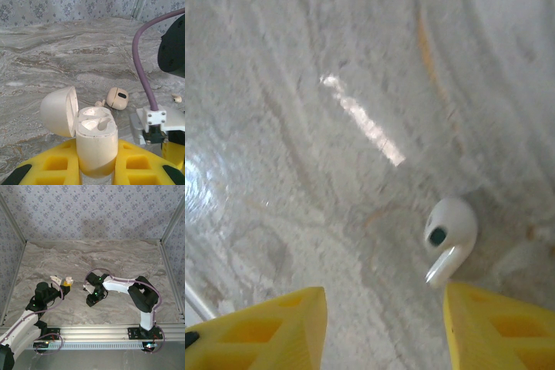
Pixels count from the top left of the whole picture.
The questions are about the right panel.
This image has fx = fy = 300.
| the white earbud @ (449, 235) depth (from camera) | 8.5 cm. |
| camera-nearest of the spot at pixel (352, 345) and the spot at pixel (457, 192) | The spot at pixel (457, 192). |
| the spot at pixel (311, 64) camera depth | 9.4 cm. |
